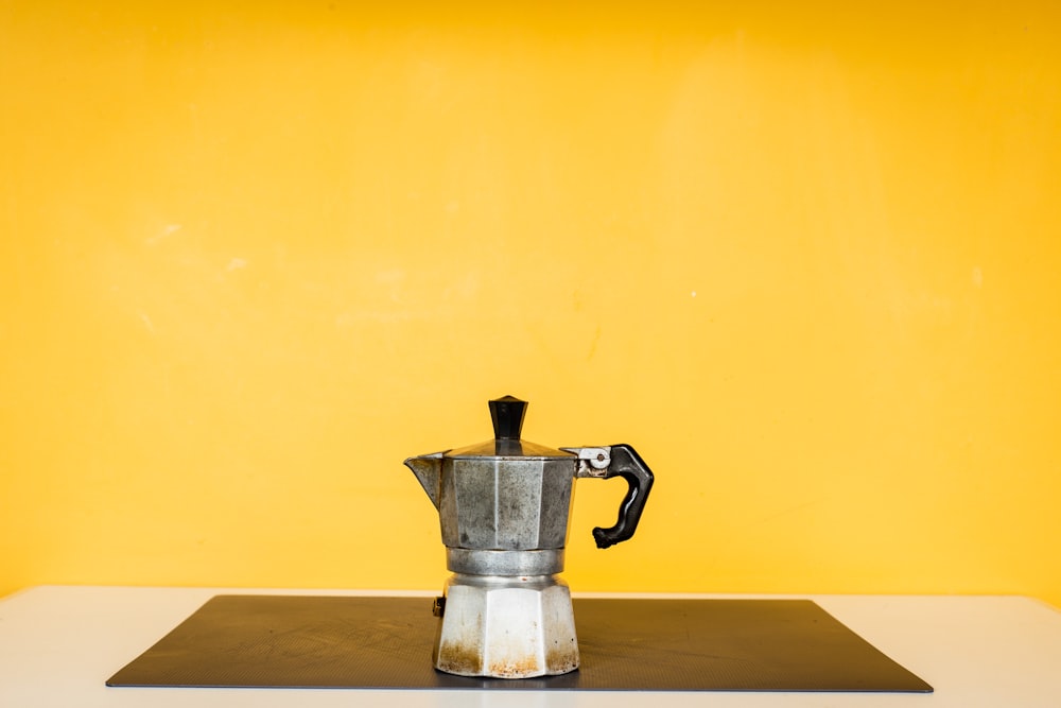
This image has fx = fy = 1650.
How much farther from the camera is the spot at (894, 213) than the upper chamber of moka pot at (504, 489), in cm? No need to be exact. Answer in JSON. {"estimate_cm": 32}
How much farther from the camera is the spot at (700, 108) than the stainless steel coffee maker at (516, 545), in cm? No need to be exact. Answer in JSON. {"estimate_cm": 31}
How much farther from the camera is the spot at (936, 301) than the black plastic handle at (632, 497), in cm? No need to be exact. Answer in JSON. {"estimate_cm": 28}
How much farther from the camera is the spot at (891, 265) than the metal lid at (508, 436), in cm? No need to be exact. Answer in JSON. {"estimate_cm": 29}
